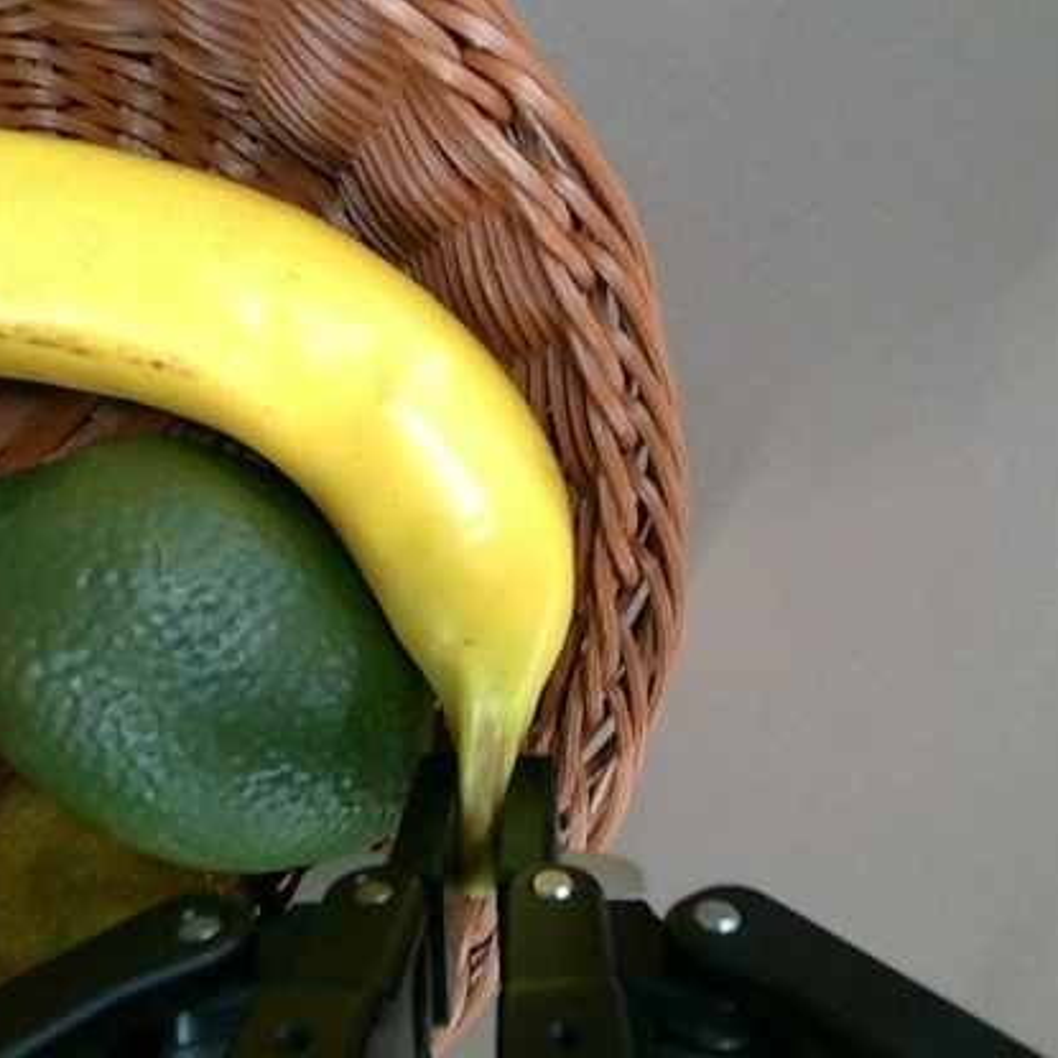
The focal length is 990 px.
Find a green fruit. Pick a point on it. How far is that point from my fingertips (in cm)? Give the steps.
Where the fingertips would meet: at (486, 809), depth ≈ 16.4 cm
Green fruit: at (179, 656), depth ≈ 13.2 cm
Forward = object depth - fingertip depth = 13.2 - 16.4 = -3.2 cm
Right of the fingertips ≈ -3.9 cm
Down from the fingertips ≈ -3.2 cm
Total distance = √(forward² + right² + down²) = √((-3.2)² + (-3.9)² + (-3.2)²) = 6.0 cm
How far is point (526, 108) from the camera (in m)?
0.137
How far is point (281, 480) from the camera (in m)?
0.147
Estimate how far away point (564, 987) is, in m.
0.092
